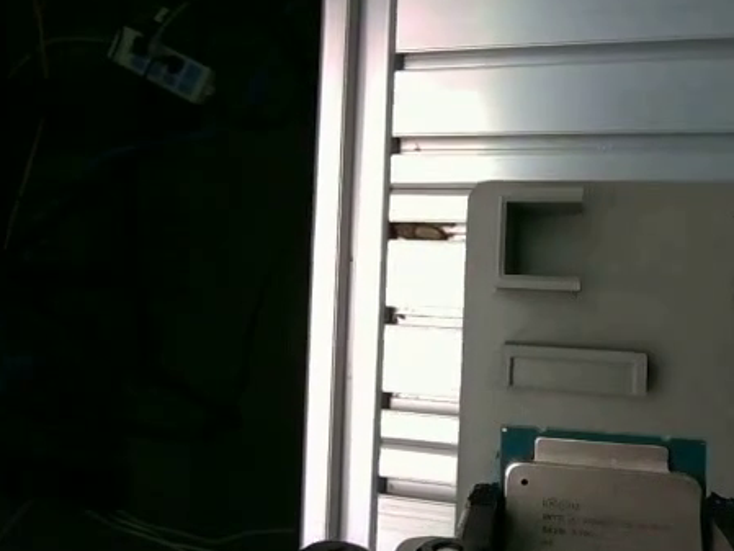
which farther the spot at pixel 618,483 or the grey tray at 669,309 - the grey tray at 669,309
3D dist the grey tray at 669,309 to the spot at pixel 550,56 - 11.9 cm
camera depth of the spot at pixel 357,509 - 29.6 cm
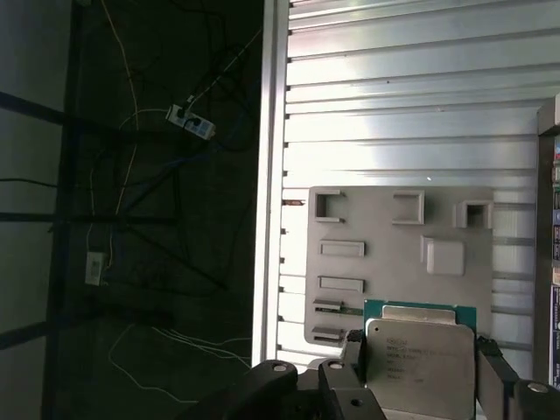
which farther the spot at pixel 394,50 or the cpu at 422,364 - the spot at pixel 394,50
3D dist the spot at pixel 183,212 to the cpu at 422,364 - 128.8 cm
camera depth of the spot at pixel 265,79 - 47.6 cm
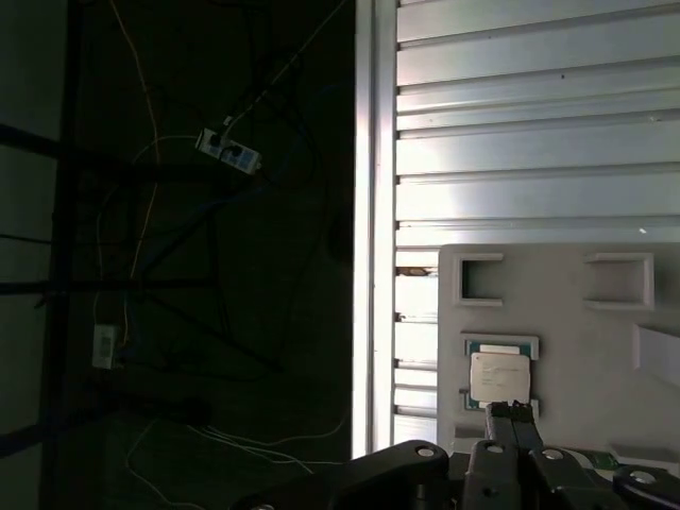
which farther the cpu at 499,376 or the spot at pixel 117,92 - the spot at pixel 117,92
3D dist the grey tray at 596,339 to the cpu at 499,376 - 7.5 cm
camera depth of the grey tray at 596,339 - 30.7 cm
